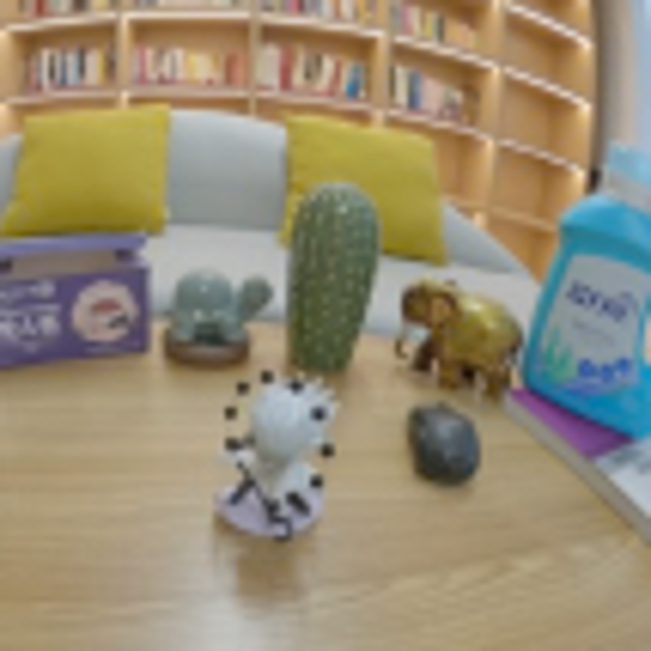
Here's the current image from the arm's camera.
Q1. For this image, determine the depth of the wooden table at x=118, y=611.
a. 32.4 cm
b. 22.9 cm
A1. b. 22.9 cm

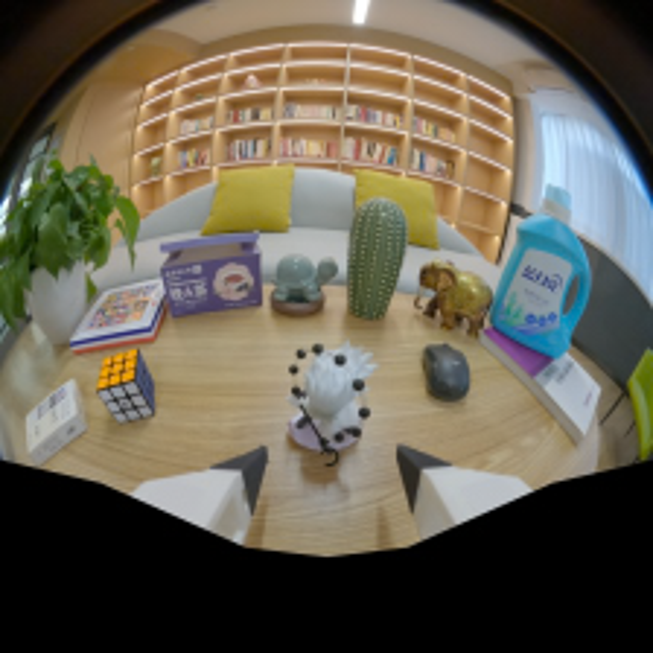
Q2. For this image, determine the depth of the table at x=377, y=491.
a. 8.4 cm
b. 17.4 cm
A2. b. 17.4 cm

